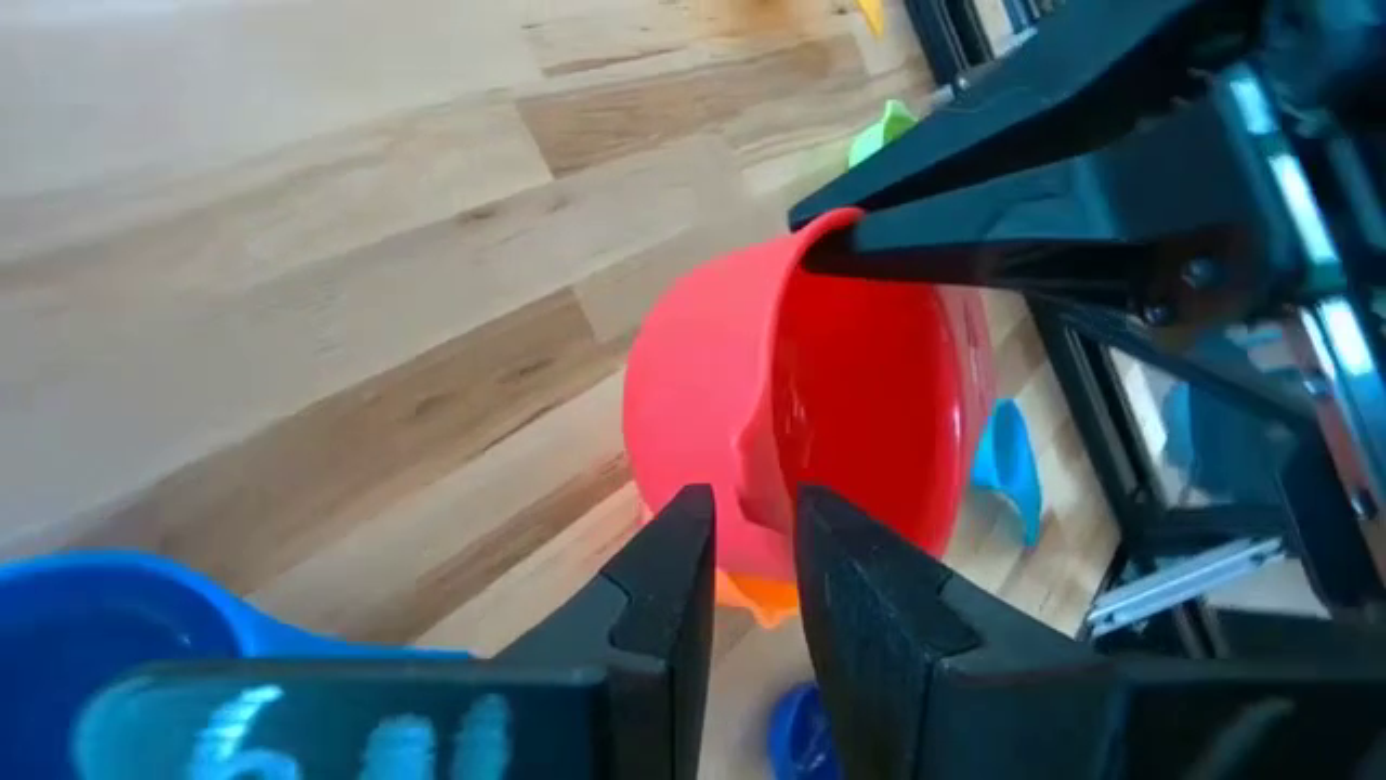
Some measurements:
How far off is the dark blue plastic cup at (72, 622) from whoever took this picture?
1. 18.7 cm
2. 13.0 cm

1

